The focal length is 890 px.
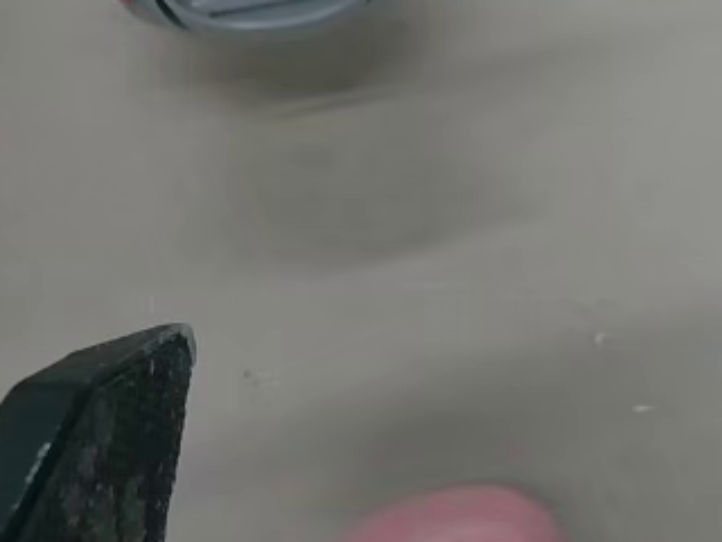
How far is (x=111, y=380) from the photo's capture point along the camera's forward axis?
0.255 feet

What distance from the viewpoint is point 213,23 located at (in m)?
0.208

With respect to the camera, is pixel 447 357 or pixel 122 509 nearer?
pixel 122 509

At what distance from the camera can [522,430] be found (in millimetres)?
206

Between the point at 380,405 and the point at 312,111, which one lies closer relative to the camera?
the point at 380,405

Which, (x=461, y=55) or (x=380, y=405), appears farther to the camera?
(x=461, y=55)

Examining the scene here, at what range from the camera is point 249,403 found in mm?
211

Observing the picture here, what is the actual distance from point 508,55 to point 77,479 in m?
0.231

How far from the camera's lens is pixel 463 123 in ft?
0.848

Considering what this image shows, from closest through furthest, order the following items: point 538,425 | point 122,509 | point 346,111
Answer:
point 122,509 < point 538,425 < point 346,111

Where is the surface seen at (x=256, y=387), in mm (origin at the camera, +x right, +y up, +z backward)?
(-25, -28, -214)

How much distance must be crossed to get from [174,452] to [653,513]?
0.438 feet

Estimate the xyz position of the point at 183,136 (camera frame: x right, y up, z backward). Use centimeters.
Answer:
(-5.0, 3.9, -25.7)

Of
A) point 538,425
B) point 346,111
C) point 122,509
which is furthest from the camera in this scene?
point 346,111

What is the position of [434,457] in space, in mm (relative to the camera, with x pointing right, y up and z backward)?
(17, -43, -203)

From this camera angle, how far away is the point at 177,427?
0.096 meters

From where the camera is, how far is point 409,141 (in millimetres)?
255

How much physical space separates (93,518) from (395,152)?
190 mm

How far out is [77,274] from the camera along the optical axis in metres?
0.233

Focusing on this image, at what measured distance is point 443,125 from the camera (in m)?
0.258

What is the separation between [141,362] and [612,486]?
0.469 ft

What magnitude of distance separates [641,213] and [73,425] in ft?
0.657

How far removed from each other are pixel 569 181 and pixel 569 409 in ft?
0.232
